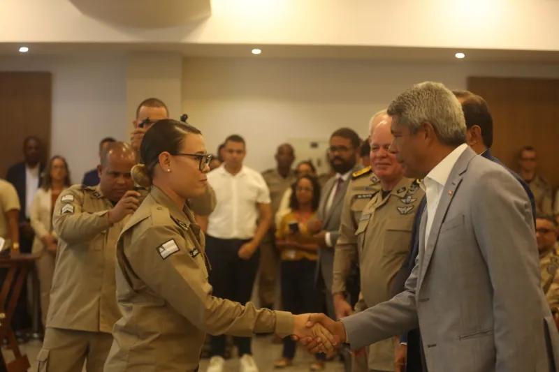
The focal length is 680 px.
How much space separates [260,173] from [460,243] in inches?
215

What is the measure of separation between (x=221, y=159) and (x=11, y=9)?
2.42 m

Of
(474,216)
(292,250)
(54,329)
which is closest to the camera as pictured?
(474,216)

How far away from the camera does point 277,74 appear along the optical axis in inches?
296

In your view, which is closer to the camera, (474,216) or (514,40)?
(474,216)

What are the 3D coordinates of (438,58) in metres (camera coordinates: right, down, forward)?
(1.67, -1.33, 7.11)

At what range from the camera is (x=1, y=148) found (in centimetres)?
752

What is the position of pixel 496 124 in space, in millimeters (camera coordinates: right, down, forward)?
(2418, -685, 7562)

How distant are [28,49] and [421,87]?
226 inches

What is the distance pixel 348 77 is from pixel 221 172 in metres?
2.40

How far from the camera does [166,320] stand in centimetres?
225

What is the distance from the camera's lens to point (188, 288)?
218 centimetres

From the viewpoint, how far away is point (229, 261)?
18.4 feet

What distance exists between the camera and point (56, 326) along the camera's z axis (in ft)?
10.2

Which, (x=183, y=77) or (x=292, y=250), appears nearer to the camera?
(x=292, y=250)

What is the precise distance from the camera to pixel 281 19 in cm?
635

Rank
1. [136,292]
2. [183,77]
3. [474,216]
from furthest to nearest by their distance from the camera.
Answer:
[183,77], [136,292], [474,216]

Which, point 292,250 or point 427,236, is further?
point 292,250

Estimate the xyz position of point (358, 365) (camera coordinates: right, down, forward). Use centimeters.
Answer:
(40, 90, 340)

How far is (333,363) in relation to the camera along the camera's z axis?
5.64m

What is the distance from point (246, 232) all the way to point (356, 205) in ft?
7.46

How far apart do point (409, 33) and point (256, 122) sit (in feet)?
6.58

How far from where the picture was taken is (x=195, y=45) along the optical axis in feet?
21.4
